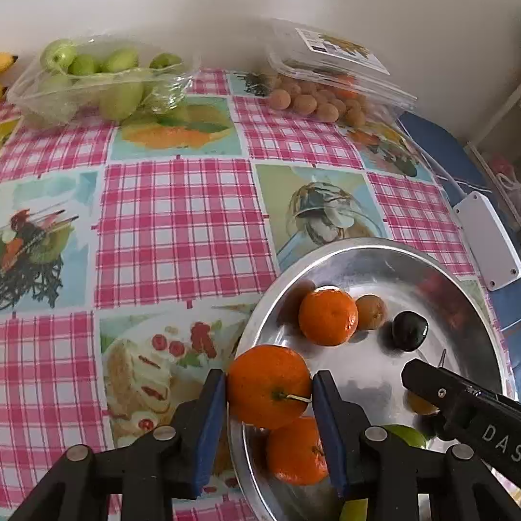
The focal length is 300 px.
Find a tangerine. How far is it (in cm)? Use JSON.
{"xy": [262, 376], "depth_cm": 11.2}
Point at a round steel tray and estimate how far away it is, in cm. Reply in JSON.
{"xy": [299, 517], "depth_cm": 13.6}
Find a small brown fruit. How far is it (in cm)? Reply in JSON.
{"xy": [305, 104], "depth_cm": 28.3}
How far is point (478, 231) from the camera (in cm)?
28.1
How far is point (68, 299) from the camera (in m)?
0.158
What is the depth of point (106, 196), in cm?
19.1
